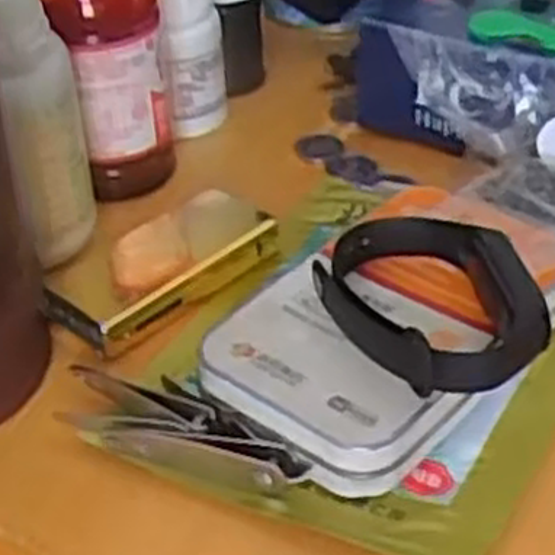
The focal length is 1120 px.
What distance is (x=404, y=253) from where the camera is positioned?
336 mm

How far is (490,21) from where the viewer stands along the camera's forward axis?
0.398 metres

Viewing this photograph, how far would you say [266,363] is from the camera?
0.303 m

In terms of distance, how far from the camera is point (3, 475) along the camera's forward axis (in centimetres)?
30.0

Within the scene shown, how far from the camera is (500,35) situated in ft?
1.283

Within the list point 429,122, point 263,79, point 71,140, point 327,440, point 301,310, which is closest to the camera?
point 327,440

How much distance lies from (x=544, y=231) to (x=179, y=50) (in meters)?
0.155

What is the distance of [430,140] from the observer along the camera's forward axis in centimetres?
42.0

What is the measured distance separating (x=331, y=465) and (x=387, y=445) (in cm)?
1.5

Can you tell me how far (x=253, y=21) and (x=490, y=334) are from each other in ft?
0.656

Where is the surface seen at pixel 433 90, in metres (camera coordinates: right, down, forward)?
(0.055, -0.065, 0.402)

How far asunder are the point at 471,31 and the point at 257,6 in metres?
0.095

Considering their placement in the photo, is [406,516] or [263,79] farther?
[263,79]

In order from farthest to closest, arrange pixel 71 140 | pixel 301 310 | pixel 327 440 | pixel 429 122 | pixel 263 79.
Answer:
1. pixel 263 79
2. pixel 429 122
3. pixel 71 140
4. pixel 301 310
5. pixel 327 440

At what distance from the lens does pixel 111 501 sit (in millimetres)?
296

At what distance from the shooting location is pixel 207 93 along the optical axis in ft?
1.409

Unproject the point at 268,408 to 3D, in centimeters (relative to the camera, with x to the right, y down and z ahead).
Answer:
(-0.2, 3.4, 29.1)

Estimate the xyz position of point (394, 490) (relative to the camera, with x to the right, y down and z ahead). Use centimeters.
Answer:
(3.0, 5.5, 29.0)

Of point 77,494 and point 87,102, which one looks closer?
point 77,494

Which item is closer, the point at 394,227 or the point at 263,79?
the point at 394,227

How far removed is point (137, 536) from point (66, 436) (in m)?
0.041

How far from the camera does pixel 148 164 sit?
399mm
